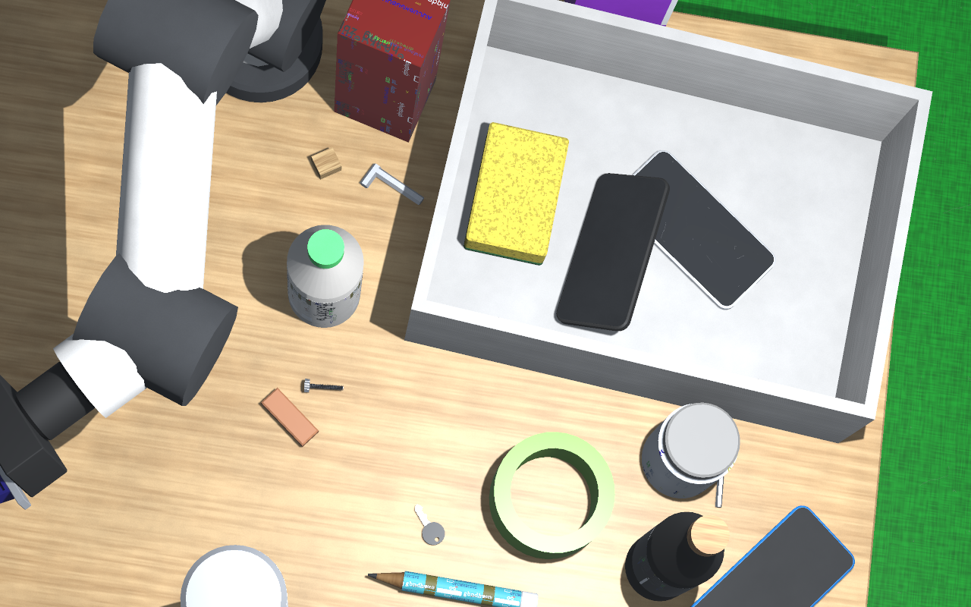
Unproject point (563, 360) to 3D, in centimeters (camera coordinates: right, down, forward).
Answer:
(6.7, 4.9, 172.4)

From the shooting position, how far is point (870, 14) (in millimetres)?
2735

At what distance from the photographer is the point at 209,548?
1.728 metres

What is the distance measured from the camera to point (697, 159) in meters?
1.848

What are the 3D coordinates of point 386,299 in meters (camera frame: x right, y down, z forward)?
(-0.089, -0.004, 1.794)

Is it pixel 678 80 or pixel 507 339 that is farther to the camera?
pixel 678 80

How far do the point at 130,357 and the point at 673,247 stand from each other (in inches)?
21.80

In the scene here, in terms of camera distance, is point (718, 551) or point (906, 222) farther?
point (906, 222)

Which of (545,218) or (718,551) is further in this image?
(545,218)

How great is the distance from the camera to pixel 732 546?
5.802ft

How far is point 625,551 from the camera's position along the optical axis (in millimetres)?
1759

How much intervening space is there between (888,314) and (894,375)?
0.935 metres

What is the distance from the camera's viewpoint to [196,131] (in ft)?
4.916

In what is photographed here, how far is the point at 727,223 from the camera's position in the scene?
1.827m

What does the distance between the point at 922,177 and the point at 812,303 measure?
923mm

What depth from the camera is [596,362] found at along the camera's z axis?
1.706 meters

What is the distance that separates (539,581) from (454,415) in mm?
164
